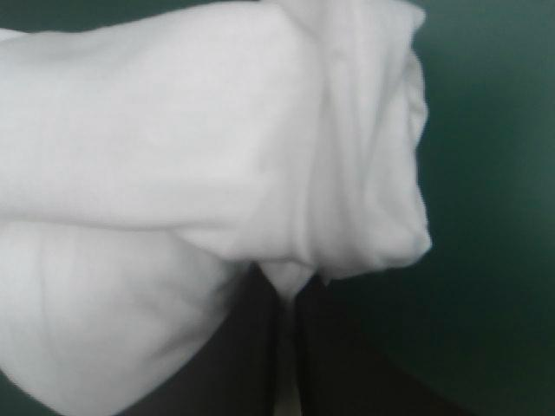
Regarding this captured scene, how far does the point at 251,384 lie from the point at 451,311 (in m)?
0.06

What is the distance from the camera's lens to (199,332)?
106 millimetres

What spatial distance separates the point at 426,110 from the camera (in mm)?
93

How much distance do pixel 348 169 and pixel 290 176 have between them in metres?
0.01

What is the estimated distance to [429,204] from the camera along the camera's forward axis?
4.04 inches

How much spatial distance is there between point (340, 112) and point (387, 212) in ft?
0.07

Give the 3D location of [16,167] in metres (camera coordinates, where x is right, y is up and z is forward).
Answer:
(-0.054, 0.004, 0.090)

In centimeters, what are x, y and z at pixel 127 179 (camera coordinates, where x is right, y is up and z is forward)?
(-3.1, 0.2, 8.8)

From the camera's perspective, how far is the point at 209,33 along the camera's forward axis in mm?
87

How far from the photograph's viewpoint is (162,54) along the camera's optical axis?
88 mm

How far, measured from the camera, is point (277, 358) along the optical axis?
10.5 centimetres

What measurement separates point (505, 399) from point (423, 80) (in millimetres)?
80

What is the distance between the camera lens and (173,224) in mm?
91

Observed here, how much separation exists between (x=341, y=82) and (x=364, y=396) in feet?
0.18

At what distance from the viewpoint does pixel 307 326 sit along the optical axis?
0.09m

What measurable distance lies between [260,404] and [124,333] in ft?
0.18

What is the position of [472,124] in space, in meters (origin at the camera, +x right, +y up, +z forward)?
(0.043, 0.014, 0.096)

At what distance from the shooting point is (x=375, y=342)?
4.56 inches
